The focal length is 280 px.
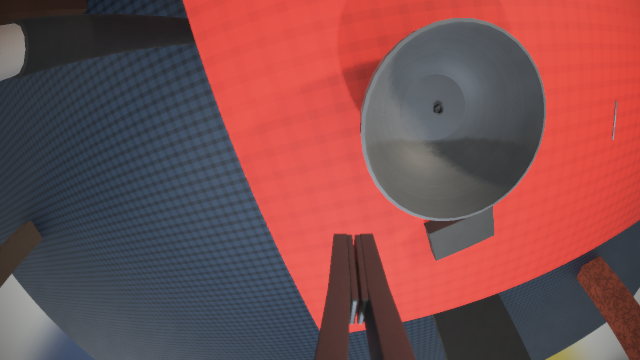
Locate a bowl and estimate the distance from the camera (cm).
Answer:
(471,124), 27.1 cm

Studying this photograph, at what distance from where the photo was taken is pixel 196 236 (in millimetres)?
1386

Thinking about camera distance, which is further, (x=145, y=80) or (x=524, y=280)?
(x=145, y=80)

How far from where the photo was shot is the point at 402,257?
370 millimetres

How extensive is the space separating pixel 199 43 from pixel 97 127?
1316 mm

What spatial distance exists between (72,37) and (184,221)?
1.192 m

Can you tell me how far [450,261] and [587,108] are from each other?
1.029 feet

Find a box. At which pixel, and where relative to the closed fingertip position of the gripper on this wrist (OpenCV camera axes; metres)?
(459,233), offset (0.165, 0.042, 0.217)

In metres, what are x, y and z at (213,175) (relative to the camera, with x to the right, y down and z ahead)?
(-0.486, -0.021, 1.213)

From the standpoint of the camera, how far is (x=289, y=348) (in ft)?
6.351

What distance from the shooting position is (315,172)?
1.010 ft

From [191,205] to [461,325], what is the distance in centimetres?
174.9

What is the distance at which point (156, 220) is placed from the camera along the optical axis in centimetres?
134.2

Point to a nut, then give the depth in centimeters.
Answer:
(441, 110), 26.6 centimeters

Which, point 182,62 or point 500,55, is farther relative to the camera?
point 182,62

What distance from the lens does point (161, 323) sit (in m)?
1.861

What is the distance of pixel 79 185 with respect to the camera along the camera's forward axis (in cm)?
124.1

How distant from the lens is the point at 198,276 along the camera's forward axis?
1.539 m

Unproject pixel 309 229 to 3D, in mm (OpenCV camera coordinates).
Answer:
(-13, 62, 345)

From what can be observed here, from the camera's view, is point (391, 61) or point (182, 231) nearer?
point (391, 61)
